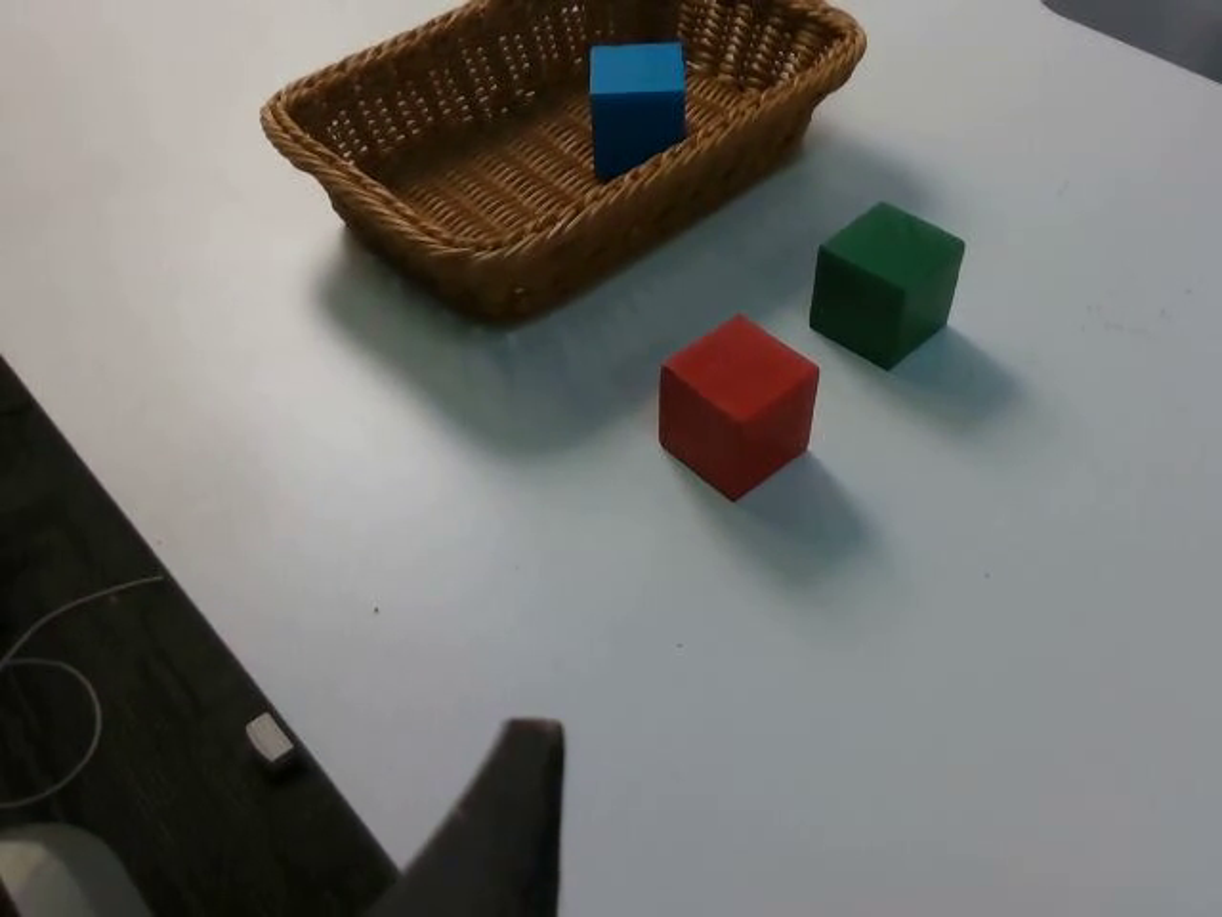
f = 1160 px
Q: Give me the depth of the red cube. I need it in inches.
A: about 19 inches
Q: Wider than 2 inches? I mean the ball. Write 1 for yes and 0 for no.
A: no ball visible
